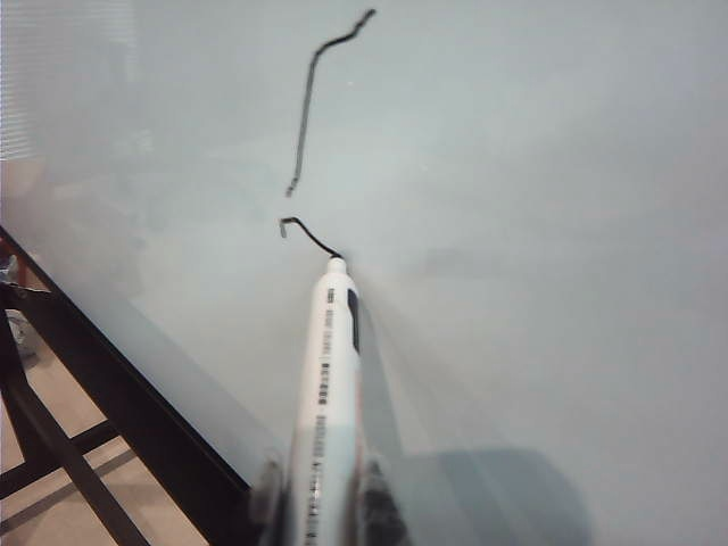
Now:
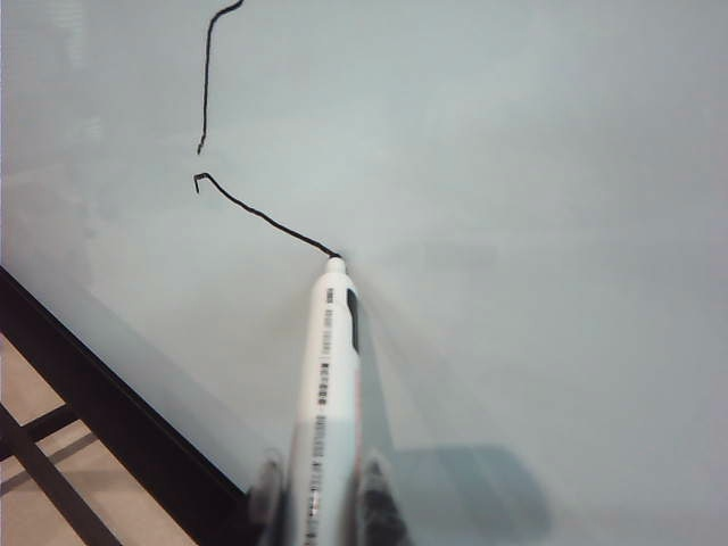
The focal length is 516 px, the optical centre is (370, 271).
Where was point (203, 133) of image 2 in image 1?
[294, 175]
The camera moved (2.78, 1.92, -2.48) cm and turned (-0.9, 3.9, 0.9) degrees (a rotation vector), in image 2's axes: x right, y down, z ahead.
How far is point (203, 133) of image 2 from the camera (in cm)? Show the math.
Match in image 1: (294, 175)
Lens distortion: small
Corrected for the turn = (294, 175) rotated by (0.9, -3.9, -0.9) degrees = (256, 167)
Shift in x = 256 - 203 = 53 px
Pixels from centre = 256 - 370 = -114 px
Depth = (focal length * move right - pixels from centre * move ahead) / shift = (516 * 2.78 - (-114) * (-2.48)) / 53 = (1434.48 - 282.72) / 53 = 1151.76 / 53 = 21.7 cm
